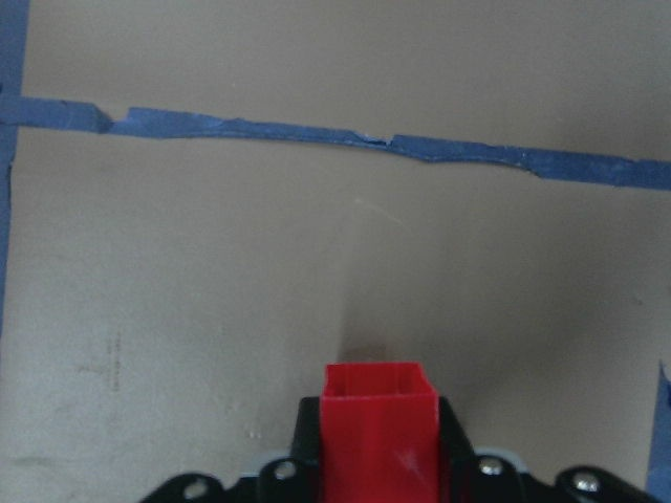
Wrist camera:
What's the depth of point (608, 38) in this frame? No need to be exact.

Point (608, 38) sits about 17 centimeters away.

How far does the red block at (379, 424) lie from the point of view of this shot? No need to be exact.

Around 13 centimeters.

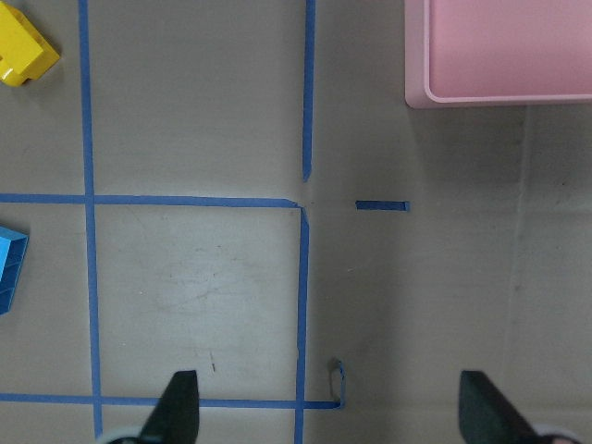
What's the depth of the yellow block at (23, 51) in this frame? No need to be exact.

The yellow block at (23, 51) sits about 43 centimeters away.

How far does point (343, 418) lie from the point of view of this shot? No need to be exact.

Around 51 centimeters.

